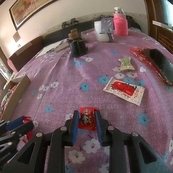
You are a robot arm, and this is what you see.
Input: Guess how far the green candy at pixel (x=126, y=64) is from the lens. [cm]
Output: The depth is 17.9 centimeters.
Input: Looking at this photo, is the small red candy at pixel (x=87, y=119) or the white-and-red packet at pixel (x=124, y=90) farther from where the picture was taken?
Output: The white-and-red packet, by depth.
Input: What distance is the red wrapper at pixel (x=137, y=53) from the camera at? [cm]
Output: It's about 20.8 centimeters away.
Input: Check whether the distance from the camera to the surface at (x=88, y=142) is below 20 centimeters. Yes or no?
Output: Yes.
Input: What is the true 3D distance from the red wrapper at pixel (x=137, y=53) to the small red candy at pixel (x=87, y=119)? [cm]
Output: roughly 24.3 centimeters
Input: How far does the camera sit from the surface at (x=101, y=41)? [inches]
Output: That's 13.9 inches.
